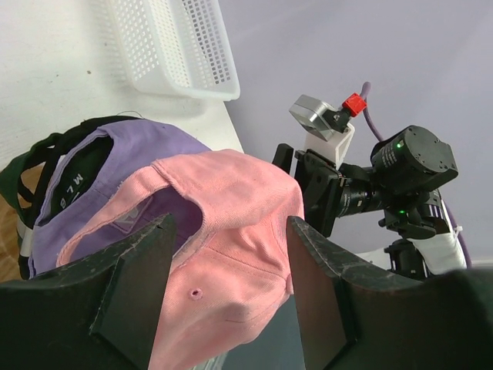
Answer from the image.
The pink hat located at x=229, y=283 is located 6 cm from the end effector's fingertips.
